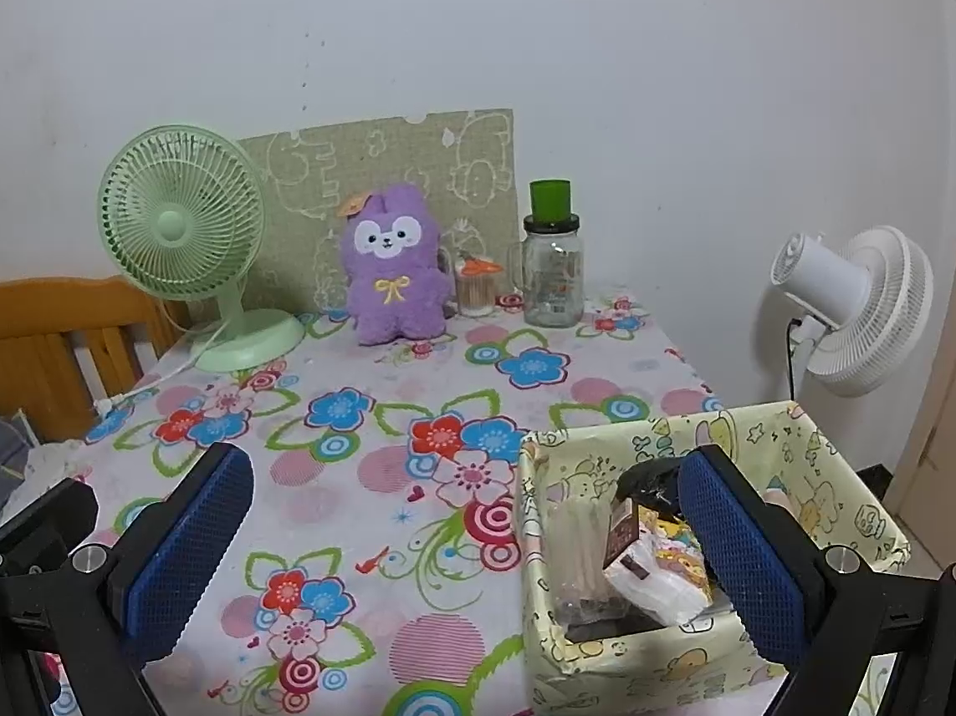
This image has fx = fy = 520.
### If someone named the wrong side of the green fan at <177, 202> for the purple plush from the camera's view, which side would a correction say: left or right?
Right.

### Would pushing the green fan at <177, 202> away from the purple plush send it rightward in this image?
No.

